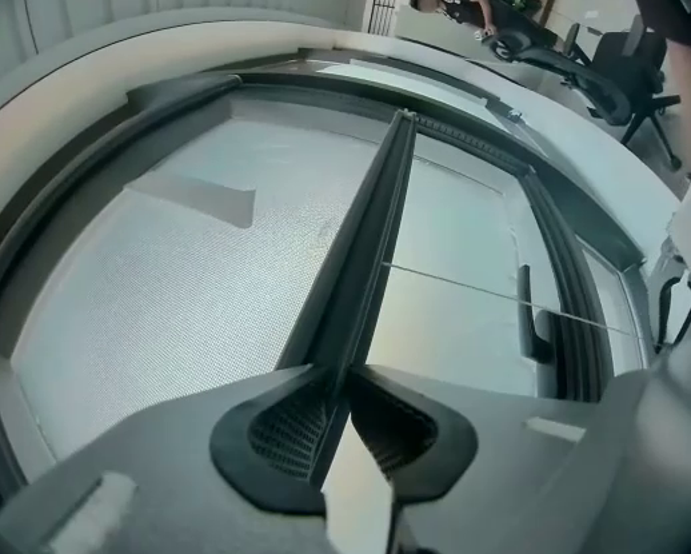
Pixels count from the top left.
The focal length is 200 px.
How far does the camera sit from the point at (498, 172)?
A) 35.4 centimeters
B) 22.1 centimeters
A) 35.4 centimeters
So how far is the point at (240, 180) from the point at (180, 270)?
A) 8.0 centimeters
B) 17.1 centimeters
B) 17.1 centimeters
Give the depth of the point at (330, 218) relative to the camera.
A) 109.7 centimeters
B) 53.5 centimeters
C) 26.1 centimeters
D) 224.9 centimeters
C) 26.1 centimeters
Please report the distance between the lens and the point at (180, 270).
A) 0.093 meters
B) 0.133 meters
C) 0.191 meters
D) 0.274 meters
C) 0.191 meters
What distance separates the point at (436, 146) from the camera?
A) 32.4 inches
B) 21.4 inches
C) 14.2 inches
C) 14.2 inches
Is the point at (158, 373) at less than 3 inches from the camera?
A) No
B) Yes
A) No
